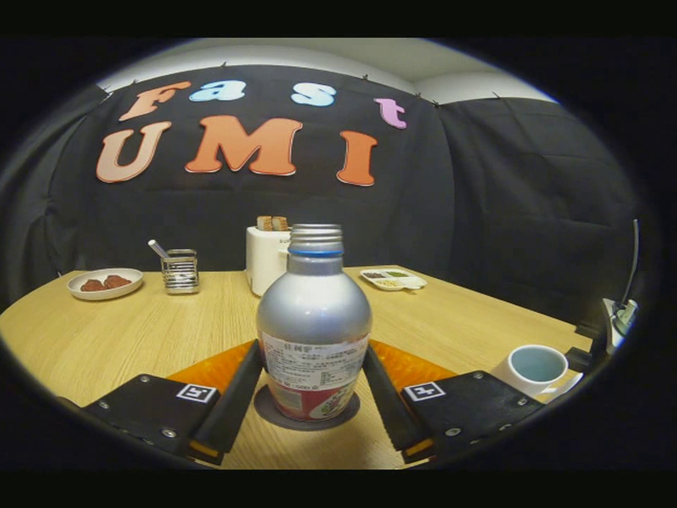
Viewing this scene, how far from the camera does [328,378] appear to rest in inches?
4.20

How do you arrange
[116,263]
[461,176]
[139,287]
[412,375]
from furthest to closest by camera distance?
[461,176], [116,263], [139,287], [412,375]

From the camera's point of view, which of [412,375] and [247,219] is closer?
[412,375]

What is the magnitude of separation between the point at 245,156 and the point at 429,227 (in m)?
0.80

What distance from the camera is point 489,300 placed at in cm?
50.4

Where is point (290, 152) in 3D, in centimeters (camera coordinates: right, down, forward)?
(-14.9, -40.0, 70.4)

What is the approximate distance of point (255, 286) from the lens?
423mm

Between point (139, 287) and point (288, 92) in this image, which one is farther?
point (288, 92)

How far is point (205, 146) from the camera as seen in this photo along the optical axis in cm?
58.4

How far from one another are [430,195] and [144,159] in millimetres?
1121

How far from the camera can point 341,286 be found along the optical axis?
0.12m

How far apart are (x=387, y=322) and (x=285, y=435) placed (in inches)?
11.06

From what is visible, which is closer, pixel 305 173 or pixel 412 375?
pixel 412 375

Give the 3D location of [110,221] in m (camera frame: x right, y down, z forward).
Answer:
(-0.772, -0.148, 0.492)

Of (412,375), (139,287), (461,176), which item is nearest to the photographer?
(412,375)

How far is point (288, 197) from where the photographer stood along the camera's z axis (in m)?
0.74

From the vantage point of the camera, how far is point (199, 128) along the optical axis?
555mm

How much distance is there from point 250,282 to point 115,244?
60.2cm

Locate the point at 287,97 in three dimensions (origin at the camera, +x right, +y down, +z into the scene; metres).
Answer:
(-0.155, -0.665, 0.642)

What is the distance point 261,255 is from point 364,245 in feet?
1.80

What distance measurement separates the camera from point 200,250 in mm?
665

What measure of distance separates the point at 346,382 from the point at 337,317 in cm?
5.3

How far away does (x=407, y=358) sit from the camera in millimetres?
112
